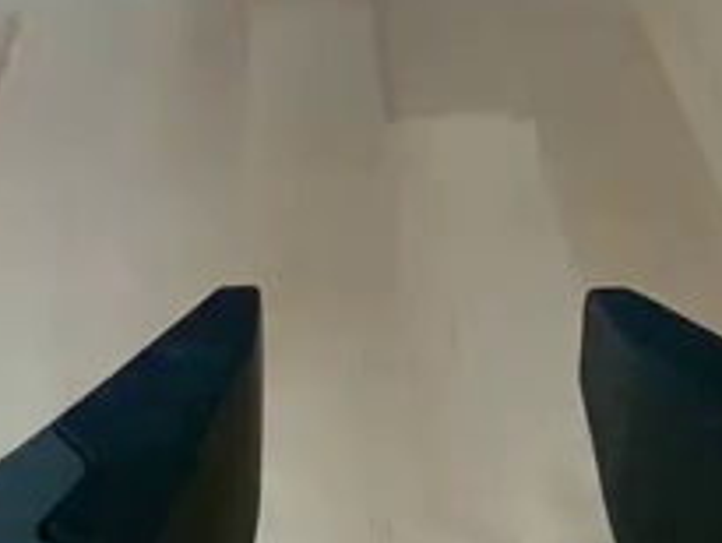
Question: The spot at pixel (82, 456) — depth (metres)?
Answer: 0.071

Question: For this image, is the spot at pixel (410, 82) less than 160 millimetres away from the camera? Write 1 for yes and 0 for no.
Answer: 0

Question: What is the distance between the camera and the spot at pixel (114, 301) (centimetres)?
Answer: 32.6

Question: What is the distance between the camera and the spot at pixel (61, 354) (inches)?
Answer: 12.3

